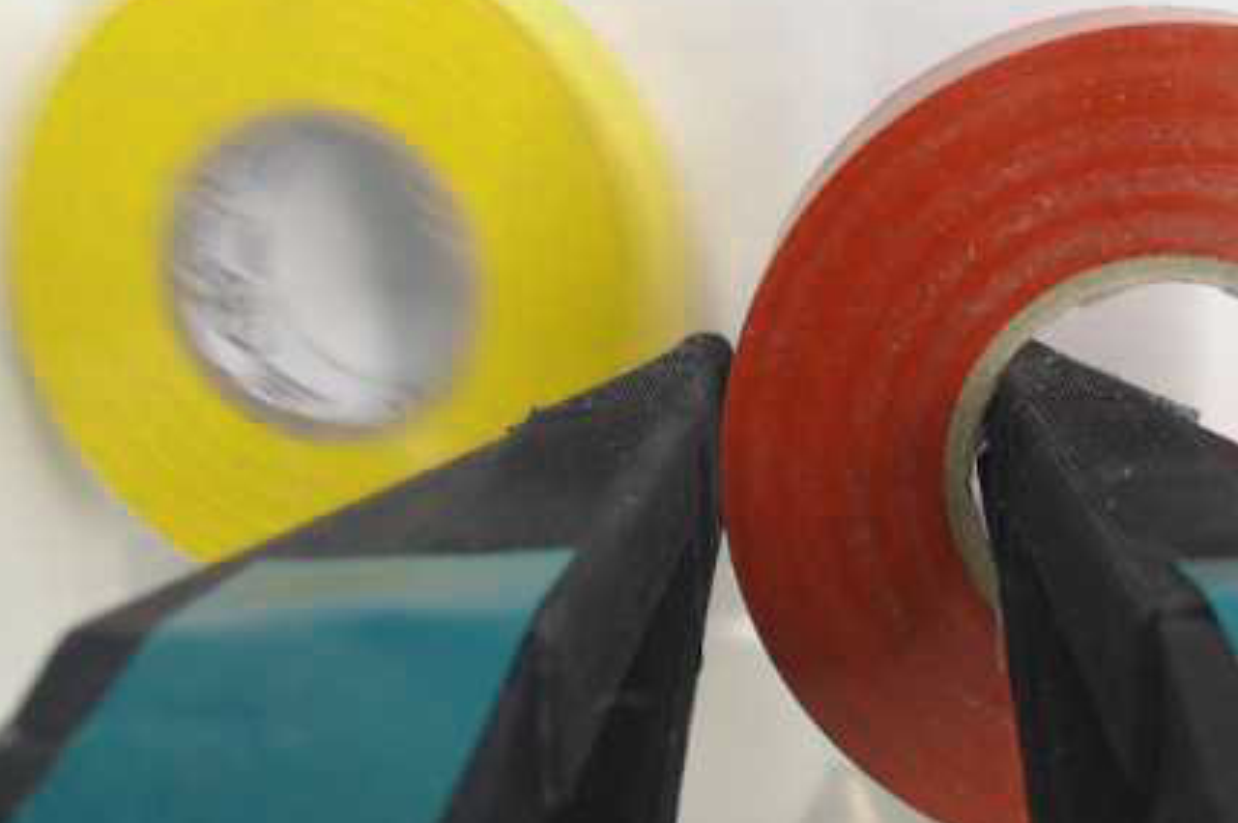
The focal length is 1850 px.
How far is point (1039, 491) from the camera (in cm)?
12.5
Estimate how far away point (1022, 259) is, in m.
0.136
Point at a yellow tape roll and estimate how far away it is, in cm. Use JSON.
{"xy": [305, 227], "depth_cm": 21.9}
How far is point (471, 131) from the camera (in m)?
0.196
